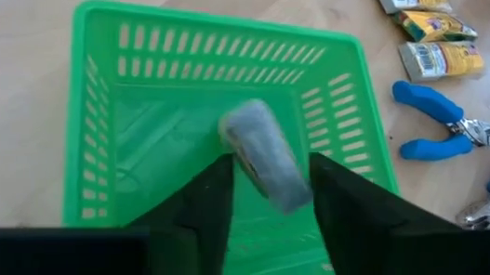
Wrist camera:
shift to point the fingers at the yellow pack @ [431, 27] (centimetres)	16.4 to the right, 3.4 up
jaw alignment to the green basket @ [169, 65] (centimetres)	5.1 to the left, 2.2 up
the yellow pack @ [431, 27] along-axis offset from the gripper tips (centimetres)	18.7
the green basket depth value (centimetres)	16.9
